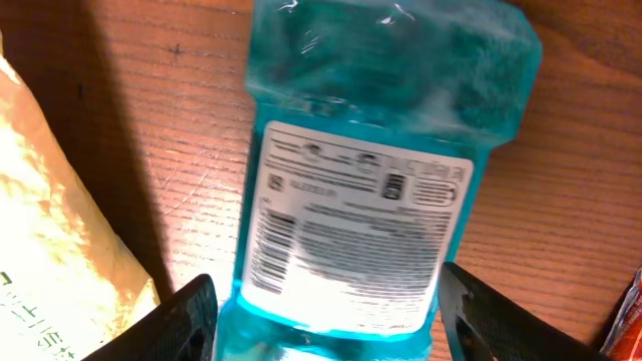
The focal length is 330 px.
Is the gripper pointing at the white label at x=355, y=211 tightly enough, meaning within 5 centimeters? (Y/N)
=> Y
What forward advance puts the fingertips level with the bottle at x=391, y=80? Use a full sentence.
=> Only counting the approach direction, the bottle at x=391, y=80 is forward of the fingertip plane by 0.8 centimeters.
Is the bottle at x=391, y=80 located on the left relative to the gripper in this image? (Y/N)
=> N
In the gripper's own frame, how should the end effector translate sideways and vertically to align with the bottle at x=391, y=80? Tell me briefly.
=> Shift 1.8 centimeters right and 6.0 centimeters up.
